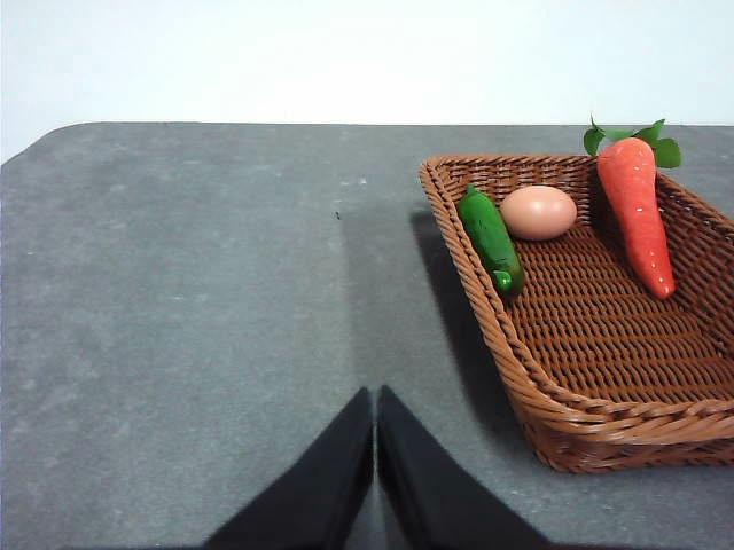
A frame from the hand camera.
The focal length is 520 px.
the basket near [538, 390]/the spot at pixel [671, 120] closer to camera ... The basket near [538, 390]
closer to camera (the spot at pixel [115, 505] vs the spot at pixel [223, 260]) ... The spot at pixel [115, 505]
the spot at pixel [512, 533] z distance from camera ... 6.8cm
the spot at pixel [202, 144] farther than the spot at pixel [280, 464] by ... 39.7cm
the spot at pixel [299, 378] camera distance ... 31.4cm
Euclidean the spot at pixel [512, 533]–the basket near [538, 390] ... 16.6cm
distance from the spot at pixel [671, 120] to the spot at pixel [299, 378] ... 74.1cm
